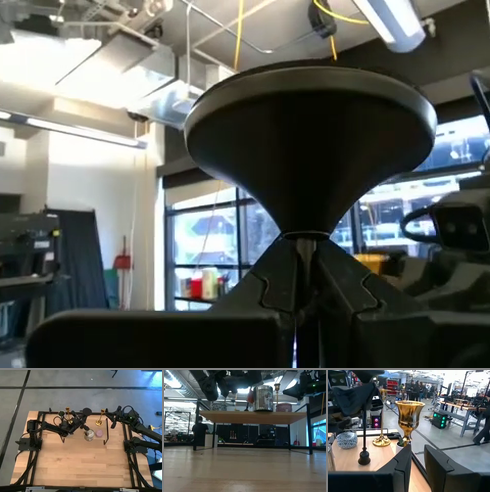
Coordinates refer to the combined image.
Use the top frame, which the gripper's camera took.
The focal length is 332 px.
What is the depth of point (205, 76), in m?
3.311
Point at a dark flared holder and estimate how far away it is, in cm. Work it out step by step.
Position in the image: (311, 133)
Endpoints: (238, 185), (381, 75)
Span in the image = √((381 - 238)² + (185 - 75)²) = 180 px
Real span ≈ 5.2 cm
Depth = focal length · real span / span in the image = 332 · 5.2 / 180 = 9.6 cm
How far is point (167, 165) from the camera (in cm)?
505.7
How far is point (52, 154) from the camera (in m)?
4.551
